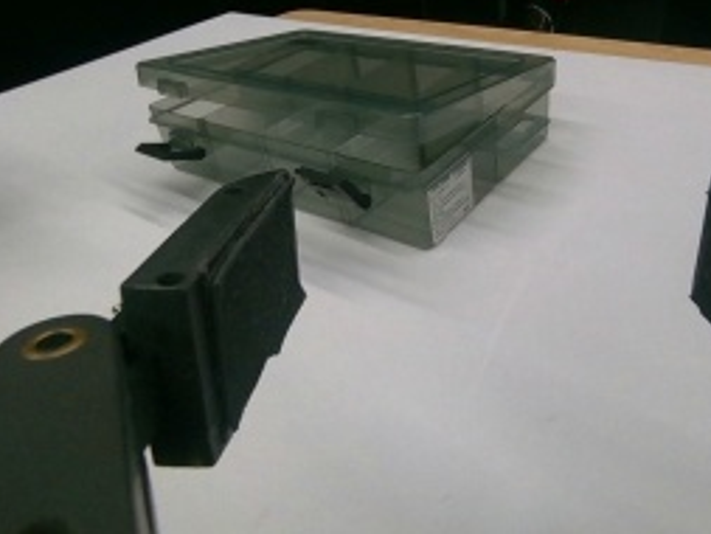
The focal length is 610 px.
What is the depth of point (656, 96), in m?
0.40
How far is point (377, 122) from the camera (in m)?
0.27
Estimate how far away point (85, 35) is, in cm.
99.8
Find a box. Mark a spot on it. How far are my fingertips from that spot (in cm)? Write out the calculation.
Where the fingertips would meet: at (496, 232), depth ≈ 11.2 cm
Box: at (397, 119), depth ≈ 26.5 cm
Forward = object depth − fingertip depth = 26.5 − 11.2 = 15.3 cm
Right of the fingertips ≈ -3.1 cm
Down from the fingertips ≈ -4.0 cm
Distance = √(forward² + right² + down²) = √(15.3² + (-3.1)² + (-4.0)²) = 16.1 cm
